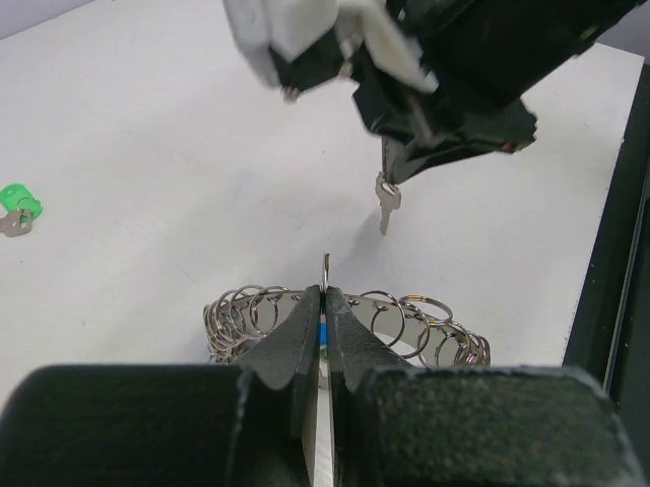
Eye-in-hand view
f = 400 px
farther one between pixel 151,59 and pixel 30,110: Pixel 151,59
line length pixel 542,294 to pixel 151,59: 49.7 centimeters
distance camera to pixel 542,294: 31.6 centimeters
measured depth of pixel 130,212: 34.2 centimeters
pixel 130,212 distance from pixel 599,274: 40.5 centimeters
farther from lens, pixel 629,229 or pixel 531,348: Pixel 629,229
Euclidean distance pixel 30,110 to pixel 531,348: 52.5 centimeters
